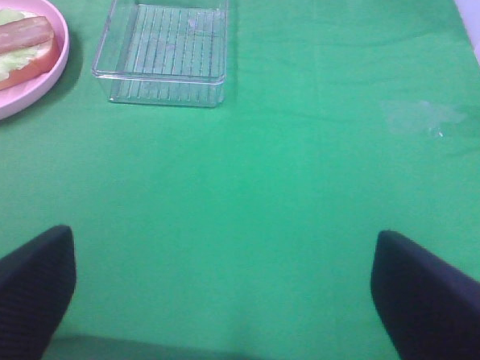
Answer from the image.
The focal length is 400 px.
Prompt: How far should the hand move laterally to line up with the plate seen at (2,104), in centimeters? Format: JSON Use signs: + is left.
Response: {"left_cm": 20.7}

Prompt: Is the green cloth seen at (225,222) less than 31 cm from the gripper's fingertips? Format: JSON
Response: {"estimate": true}

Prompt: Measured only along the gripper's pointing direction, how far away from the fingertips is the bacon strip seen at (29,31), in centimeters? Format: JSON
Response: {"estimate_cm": 36.2}

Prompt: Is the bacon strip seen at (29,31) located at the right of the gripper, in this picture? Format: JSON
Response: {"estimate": false}

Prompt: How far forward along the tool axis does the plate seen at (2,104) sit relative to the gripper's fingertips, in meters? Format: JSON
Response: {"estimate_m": 0.279}

